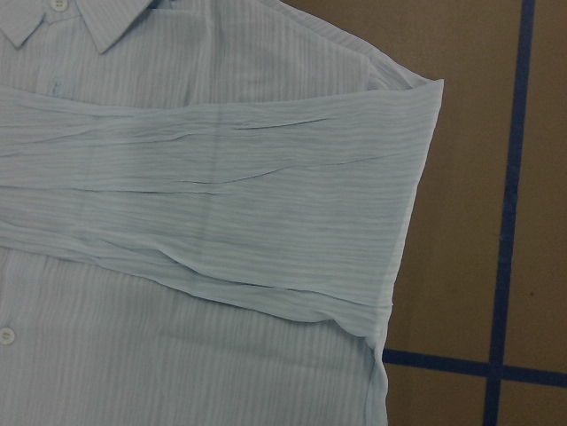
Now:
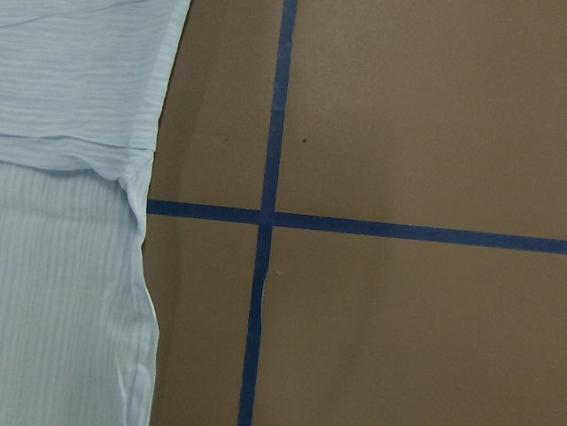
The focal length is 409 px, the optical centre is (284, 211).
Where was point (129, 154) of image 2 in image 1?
[377, 314]
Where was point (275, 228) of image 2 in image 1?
[503, 382]
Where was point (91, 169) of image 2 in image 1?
[332, 321]
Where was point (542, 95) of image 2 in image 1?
out of view
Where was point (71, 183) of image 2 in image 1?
[309, 331]
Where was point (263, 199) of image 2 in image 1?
[491, 352]
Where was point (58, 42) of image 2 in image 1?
[295, 193]
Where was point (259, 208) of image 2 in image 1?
[487, 361]
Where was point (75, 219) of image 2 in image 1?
[313, 366]
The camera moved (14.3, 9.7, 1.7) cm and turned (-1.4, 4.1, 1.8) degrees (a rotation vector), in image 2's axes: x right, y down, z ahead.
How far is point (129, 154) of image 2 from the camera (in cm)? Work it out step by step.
Same point in image 1: (377, 314)
Lens distortion: small
Without the rotation = (377, 314) rotated by (1.4, -4.1, -1.8) degrees = (349, 300)
Parallax in x = 349 - 129 = 220 px
Pixels from centre = 349 - 284 = 65 px
Depth = (focal length * move right - pixels from centre * move ahead) / parallax = (409 * 14.3 - 65 * 1.7) / 220 = (5848.7 - 110.5) / 220 = 5738.2 / 220 = 26.1 cm
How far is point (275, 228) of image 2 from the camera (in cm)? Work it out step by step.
Same point in image 1: (503, 382)
Lens distortion: small
Without the rotation = (503, 382) rotated by (1.4, -4.1, -1.8) degrees = (470, 359)
Parallax in x = 470 - 275 = 195 px
Pixels from centre = 470 - 284 = 186 px
Depth = (focal length * move right - pixels from centre * move ahead) / parallax = (409 * 14.3 - 186 * 1.7) / 195 = (5848.7 - 316.2) / 195 = 5532.5 / 195 = 28.4 cm
